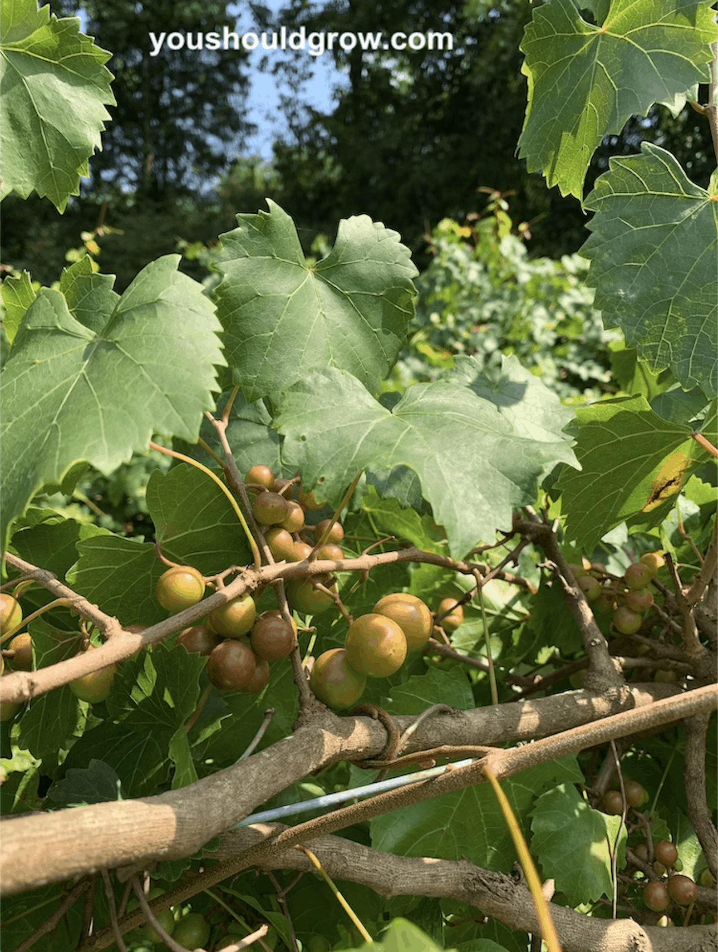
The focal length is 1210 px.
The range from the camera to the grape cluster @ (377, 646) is 16.8 inches.
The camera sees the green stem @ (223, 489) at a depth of 17.2 inches.
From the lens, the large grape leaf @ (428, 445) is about 16.0 inches away.
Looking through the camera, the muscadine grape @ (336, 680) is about 17.2 inches away.
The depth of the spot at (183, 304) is 16.1 inches.
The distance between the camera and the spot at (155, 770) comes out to 17.3 inches.
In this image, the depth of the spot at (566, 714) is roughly 18.0 inches.
